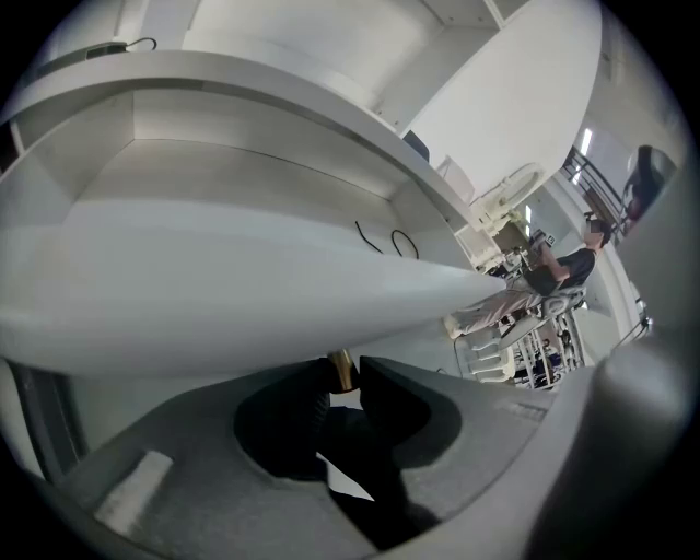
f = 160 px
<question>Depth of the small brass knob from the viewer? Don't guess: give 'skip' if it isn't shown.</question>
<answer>approximately 3.8 in</answer>
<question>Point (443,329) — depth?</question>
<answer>approximately 56.0 in</answer>
